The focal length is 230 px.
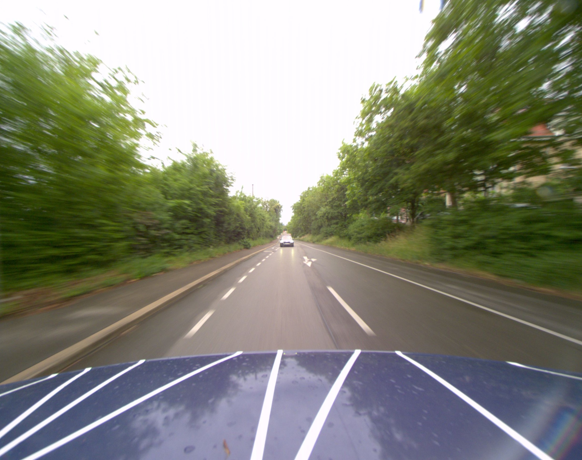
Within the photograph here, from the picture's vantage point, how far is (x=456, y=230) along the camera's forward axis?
1011 cm

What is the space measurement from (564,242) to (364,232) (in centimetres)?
1658

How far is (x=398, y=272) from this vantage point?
33.7 ft

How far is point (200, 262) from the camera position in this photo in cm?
1181

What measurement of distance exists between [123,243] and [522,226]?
43.7ft

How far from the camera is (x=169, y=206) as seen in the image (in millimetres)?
10268

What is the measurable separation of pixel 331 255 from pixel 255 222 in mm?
13830

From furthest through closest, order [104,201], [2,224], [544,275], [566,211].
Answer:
[566,211] → [544,275] → [104,201] → [2,224]

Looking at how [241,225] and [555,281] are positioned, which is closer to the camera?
[555,281]

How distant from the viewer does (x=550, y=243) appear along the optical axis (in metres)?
7.37

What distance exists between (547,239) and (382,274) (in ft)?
16.0

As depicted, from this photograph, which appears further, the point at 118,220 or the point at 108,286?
the point at 118,220

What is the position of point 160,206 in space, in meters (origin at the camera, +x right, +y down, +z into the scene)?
(-6.00, -1.09, 10.27)

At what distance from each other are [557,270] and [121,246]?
41.7ft

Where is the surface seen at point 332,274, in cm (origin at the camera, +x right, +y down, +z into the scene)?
(164, 179, 934)

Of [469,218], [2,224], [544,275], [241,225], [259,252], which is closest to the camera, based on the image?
[2,224]

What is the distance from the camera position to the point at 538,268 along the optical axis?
724cm

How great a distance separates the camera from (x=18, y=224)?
4153mm

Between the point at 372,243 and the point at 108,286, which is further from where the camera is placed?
the point at 372,243

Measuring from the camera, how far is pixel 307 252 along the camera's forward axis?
20613mm

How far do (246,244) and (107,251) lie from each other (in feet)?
54.0

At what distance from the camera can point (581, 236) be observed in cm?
695

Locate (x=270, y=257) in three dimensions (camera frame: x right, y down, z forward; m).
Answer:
(-1.48, 1.96, 16.14)
